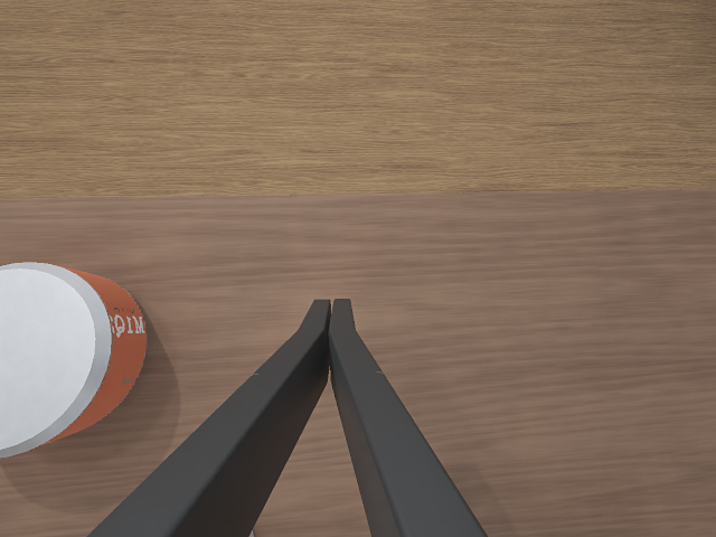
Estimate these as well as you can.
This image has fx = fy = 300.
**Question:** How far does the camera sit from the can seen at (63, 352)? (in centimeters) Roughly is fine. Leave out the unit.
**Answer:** 13

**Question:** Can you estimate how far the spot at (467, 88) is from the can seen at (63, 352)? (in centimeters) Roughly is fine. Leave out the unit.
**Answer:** 119

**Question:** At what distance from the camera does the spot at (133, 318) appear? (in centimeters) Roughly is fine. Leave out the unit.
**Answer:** 16

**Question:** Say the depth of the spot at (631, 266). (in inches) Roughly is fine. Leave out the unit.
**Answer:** 8

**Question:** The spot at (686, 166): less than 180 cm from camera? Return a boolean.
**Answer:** true

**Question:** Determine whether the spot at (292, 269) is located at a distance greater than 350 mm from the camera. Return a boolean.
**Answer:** false

